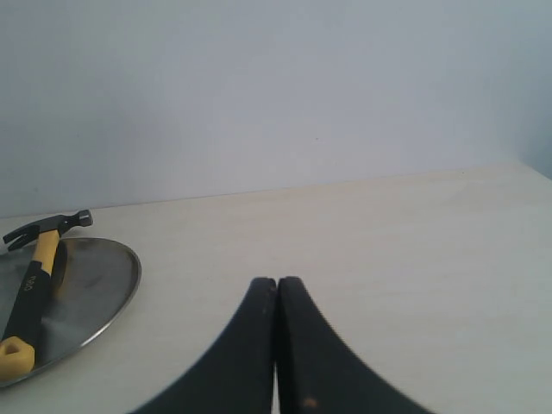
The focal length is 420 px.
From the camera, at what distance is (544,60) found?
638mm

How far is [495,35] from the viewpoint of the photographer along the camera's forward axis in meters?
0.615

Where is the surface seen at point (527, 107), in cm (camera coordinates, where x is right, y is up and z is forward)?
(39.6, 13.1, 67.2)

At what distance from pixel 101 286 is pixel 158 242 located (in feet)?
0.346

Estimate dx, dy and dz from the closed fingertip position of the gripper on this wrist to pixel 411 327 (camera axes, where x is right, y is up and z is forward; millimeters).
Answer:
(127, -94, 283)

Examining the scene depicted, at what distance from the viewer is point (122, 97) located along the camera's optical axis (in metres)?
0.624

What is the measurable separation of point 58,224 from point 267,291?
557 mm

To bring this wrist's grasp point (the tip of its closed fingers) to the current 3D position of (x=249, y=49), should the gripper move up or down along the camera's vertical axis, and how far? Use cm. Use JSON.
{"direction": "up", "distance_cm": 23.3}

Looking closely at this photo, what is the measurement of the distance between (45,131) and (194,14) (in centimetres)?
28.7

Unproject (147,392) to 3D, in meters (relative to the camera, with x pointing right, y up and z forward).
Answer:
(-0.108, -0.171, 0.364)

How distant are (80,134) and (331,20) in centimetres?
40.5

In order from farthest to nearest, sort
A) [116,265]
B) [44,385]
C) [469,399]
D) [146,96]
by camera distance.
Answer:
[146,96], [116,265], [44,385], [469,399]

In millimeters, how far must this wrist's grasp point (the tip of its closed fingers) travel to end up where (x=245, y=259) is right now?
417

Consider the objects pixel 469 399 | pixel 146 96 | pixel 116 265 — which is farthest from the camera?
pixel 146 96

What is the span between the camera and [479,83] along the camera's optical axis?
2.125ft

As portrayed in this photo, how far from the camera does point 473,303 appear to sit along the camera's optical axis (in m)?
0.425

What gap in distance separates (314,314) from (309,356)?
0.018m

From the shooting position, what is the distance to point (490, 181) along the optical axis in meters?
0.663

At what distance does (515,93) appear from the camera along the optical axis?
66.0 cm

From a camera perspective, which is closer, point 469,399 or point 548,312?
point 469,399

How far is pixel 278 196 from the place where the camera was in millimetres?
686

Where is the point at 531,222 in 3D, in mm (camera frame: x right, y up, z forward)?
(328, -40, 547)

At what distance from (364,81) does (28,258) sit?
1.727 ft

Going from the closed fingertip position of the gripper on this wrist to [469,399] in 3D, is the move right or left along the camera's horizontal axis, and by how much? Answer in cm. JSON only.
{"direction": "right", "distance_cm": 14.8}

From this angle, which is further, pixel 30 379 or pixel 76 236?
pixel 76 236

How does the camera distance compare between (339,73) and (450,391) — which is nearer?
(450,391)

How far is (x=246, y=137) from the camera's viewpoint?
0.666m
